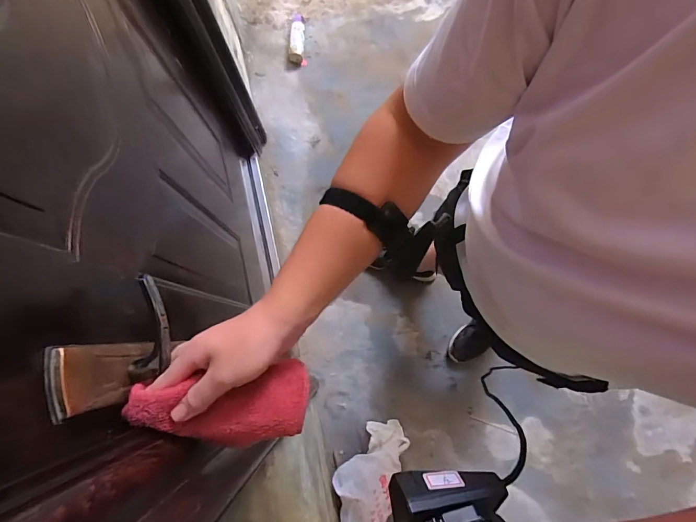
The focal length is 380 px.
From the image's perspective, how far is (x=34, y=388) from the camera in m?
0.407

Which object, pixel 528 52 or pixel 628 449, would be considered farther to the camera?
pixel 628 449

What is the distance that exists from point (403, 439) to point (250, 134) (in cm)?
132.0

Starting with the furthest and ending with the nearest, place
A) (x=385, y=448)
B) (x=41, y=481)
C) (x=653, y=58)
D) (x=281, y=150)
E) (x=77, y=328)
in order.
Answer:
(x=281, y=150) > (x=385, y=448) > (x=77, y=328) > (x=41, y=481) > (x=653, y=58)

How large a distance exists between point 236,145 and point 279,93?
397 millimetres

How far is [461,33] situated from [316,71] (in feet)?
5.421

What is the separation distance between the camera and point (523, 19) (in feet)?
0.793

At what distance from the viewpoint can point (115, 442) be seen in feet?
1.088

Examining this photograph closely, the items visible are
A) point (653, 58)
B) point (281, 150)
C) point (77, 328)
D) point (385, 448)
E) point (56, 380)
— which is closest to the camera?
point (653, 58)

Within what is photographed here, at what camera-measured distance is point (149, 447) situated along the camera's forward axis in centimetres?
36.0

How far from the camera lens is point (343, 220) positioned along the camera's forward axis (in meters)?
0.386

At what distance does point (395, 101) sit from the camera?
0.377m

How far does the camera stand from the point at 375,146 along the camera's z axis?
0.373 metres

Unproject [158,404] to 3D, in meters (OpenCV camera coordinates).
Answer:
(-0.181, 0.138, 0.367)

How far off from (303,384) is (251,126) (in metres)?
1.344

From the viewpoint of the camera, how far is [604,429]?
149.2 centimetres

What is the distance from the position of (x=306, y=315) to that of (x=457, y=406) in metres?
1.309

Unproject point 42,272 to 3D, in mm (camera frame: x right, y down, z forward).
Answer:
(-676, 25, 849)

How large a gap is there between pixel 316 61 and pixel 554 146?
5.777 ft

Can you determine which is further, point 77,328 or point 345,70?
point 345,70

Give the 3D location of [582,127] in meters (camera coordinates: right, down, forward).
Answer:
(0.137, -0.078, 0.224)

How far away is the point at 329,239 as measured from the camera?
1.267 ft

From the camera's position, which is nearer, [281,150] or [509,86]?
[509,86]
